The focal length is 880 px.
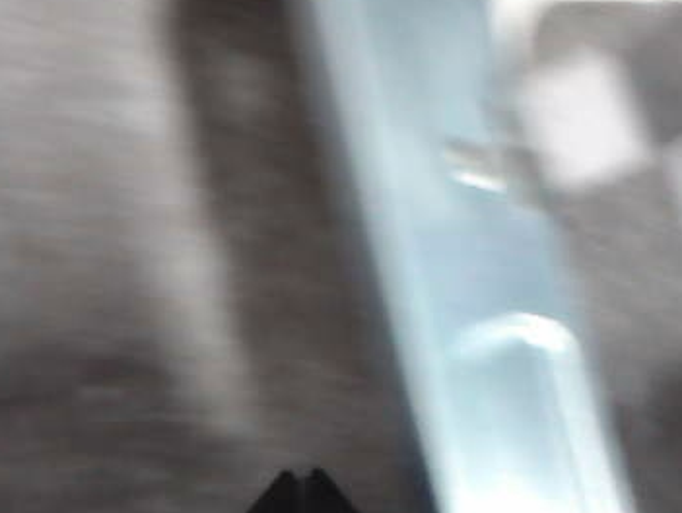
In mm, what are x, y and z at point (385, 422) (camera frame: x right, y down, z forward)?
(8, 29, 152)

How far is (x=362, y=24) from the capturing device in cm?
15.4

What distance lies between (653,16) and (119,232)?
15.6 cm

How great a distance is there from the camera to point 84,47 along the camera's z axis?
0.131 meters

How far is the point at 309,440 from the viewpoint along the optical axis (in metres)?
0.142

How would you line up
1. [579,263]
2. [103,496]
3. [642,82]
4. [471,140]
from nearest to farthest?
[103,496] < [471,140] < [579,263] < [642,82]

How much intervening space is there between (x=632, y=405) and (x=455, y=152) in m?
0.073

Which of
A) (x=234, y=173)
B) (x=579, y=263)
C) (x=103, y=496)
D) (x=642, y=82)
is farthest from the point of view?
(x=642, y=82)

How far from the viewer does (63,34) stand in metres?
0.129

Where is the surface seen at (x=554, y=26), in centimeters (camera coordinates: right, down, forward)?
(4.7, -5.1, 19.9)

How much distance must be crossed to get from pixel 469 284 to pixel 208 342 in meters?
0.050

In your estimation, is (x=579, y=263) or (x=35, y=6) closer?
(x=35, y=6)

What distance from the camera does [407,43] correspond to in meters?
0.160

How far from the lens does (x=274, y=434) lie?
0.453 feet

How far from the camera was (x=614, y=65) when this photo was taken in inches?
8.30

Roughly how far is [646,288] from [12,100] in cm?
14.5

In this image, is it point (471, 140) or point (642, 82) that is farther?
point (642, 82)

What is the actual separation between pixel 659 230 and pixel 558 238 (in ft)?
0.133

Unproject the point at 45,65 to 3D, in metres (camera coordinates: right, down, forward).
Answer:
(-0.042, -0.027, 0.126)

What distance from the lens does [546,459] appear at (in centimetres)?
16.2

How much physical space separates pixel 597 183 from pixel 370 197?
0.239 feet

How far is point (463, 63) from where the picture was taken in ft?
0.554
